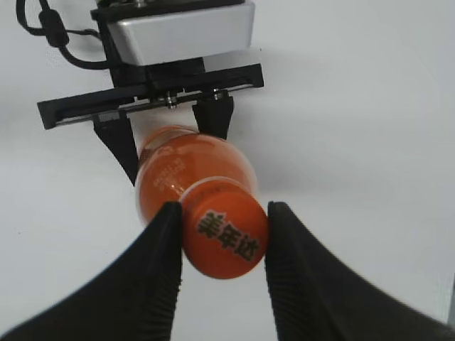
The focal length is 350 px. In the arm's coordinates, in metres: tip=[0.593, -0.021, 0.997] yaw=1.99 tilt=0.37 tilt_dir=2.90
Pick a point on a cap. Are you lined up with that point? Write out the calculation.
Cap: at (224, 234)
Spot straight below the gripper: (225, 230)
Error right in the image ≈ -0.004 m
Error up in the image ≈ 0.004 m
Image right, in the arm's axes = (cos(yaw), sin(yaw)) = (cos(1.99), sin(1.99)) = (-0.407, 0.913)
Image up, in the arm's axes = (-sin(yaw), cos(yaw)) = (-0.913, -0.407)
Move = error right × image right + error up × image up = -0.004 × (-0.407, 0.913) + 0.004 × (-0.913, -0.407) = (-0.002, -0.005) m
Target = tip + move = (0.593, -0.021) + (-0.002, -0.005) = (0.591, -0.026) m
Distance to move = √((-0.002)² + (-0.005)²) = 0.005 m
Lined up (within 0.02 m)? 0.005 < 0.02, so yes
